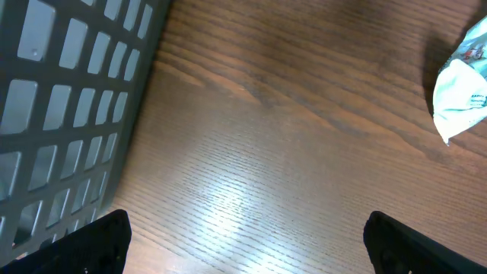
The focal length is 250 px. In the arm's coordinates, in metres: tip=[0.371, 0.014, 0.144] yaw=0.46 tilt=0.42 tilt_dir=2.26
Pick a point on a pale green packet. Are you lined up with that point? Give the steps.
Pale green packet: pixel (460, 87)
Spot straight below the gripper: (260, 163)
Offset right in the picture ≈ 0.159 m
Offset up in the picture ≈ 0.069 m
Picture right, in the arm's axes = (cos(yaw), sin(yaw)) = (cos(0.46), sin(0.46)) = (0.896, 0.444)
Picture up, in the arm's axes = (-sin(yaw), cos(yaw)) = (-0.444, 0.896)
Move = offset right × picture right + offset up × picture up = 0.159 × (0.896, 0.444) + 0.069 × (-0.444, 0.896) = (0.112, 0.132) m
Target = tip + move = (0.371, 0.014) + (0.112, 0.132) = (0.483, 0.146) m
Length of the move = √(0.112² + 0.132²) = 0.173 m
Lined up (within 0.02 m)? 0.173 ≥ 0.02, so no
